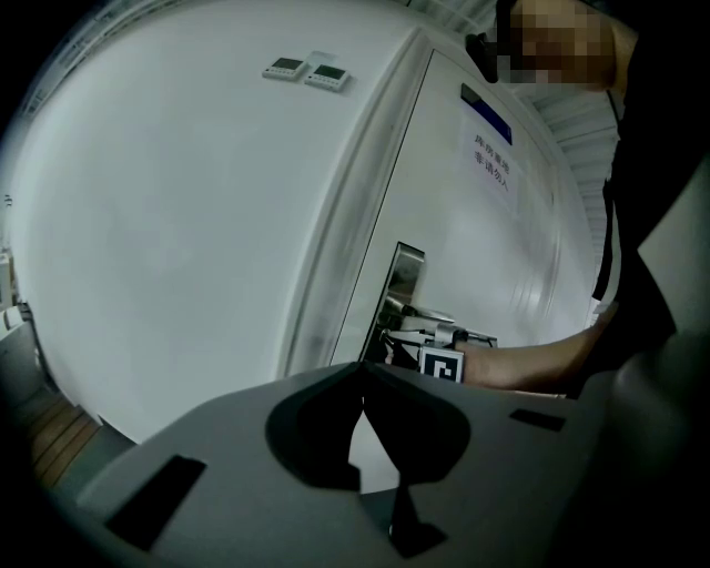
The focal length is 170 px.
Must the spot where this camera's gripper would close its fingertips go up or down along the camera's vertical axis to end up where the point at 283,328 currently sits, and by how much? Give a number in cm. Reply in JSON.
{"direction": "down", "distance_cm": 3.3}

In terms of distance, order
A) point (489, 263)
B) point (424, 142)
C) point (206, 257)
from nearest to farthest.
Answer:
point (206, 257) → point (424, 142) → point (489, 263)

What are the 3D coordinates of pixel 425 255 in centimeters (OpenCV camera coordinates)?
(15.9, -6.2, 37.0)

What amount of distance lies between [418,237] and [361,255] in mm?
143

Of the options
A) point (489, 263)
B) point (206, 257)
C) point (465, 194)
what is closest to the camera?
point (206, 257)

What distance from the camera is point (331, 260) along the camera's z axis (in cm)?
29.9

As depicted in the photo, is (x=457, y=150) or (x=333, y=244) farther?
(x=457, y=150)

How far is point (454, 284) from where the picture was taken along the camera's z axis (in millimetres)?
401

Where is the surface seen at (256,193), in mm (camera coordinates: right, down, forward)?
(-182, -162, 257)

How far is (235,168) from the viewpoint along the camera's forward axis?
241mm

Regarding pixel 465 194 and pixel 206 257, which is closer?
pixel 206 257

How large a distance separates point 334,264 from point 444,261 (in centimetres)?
27.0

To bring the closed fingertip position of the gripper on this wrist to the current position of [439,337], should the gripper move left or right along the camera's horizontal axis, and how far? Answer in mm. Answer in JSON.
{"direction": "right", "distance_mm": 116}

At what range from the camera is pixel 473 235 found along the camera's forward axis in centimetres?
39.9

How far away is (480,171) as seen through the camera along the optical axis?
1.252 ft

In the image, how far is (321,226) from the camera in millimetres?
280

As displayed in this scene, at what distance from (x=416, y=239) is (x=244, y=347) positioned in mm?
425

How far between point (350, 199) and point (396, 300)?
22.8cm

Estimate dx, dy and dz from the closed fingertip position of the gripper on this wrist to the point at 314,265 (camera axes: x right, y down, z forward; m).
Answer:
(-0.082, -0.083, 0.177)

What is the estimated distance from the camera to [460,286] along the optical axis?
40.8cm

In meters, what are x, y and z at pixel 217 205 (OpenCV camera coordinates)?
(-0.258, -0.143, 0.243)

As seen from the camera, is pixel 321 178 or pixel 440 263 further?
pixel 440 263

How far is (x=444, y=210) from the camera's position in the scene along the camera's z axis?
1.207 ft

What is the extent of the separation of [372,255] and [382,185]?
15.1cm

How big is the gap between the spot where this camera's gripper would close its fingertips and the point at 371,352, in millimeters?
276

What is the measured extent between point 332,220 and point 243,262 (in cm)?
17.7

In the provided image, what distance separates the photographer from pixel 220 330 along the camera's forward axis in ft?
0.86
